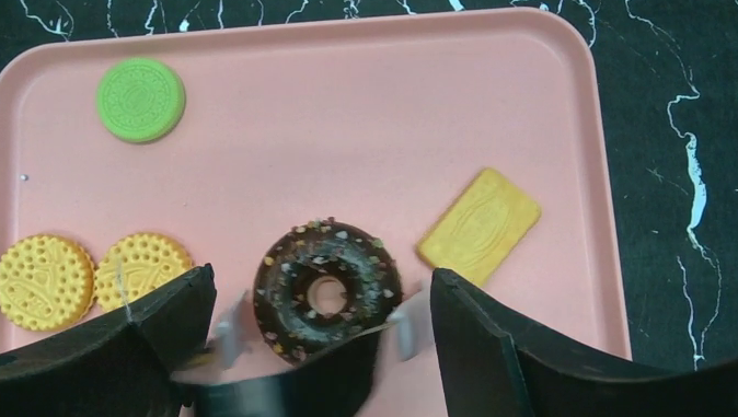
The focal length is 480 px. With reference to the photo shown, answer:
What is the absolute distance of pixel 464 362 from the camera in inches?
4.30

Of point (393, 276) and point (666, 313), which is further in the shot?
point (666, 313)

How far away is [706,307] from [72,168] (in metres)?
0.326

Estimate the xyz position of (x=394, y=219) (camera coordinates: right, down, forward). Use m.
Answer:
(0.012, 0.006, 0.237)

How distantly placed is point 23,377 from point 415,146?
0.202 m

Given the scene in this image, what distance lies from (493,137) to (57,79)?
0.232 meters

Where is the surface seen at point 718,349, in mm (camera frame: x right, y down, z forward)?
(168, 68, 233)

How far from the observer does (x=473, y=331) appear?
0.336 feet

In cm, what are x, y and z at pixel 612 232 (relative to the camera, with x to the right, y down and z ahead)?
(11.5, 1.2, 23.0)

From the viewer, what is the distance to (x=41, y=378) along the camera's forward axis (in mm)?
62

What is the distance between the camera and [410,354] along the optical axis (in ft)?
0.735

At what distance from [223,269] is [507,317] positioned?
0.166 meters

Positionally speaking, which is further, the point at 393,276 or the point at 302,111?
the point at 302,111

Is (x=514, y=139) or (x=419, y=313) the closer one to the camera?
(x=419, y=313)

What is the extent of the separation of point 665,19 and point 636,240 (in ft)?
0.390

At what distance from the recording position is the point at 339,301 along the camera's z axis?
0.722ft

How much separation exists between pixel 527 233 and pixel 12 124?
27.2cm

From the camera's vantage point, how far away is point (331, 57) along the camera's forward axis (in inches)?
9.80

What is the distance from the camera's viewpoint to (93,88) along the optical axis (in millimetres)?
245

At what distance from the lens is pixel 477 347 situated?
0.099 meters

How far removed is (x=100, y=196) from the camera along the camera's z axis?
0.237 meters
